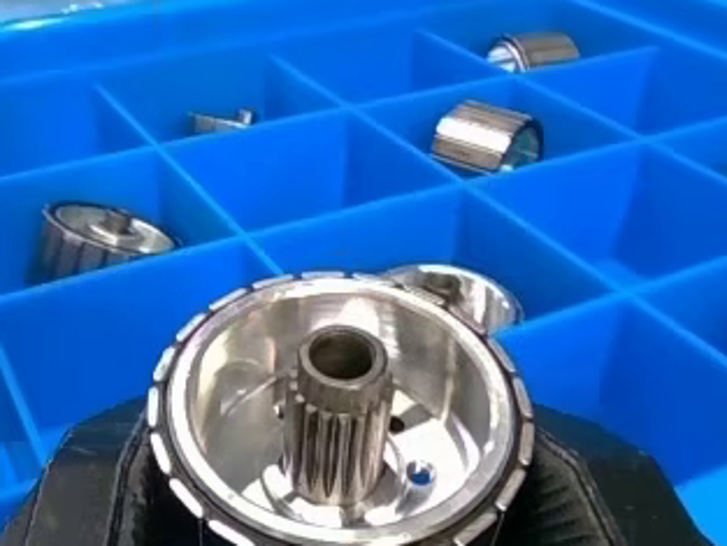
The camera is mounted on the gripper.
the seventh roller @ (337, 472) depth from viewpoint - 7.9 cm
the surface at (12, 447) camera distance - 16.9 cm
farther from camera (the surface at (409, 273) vs the surface at (17, 354)) - The surface at (409, 273)
the surface at (249, 537) camera depth - 7.3 cm
the surface at (326, 82) depth estimate - 29.4 cm
distance camera to the surface at (667, 370) - 16.5 cm
the surface at (454, 465) z-depth - 8.3 cm
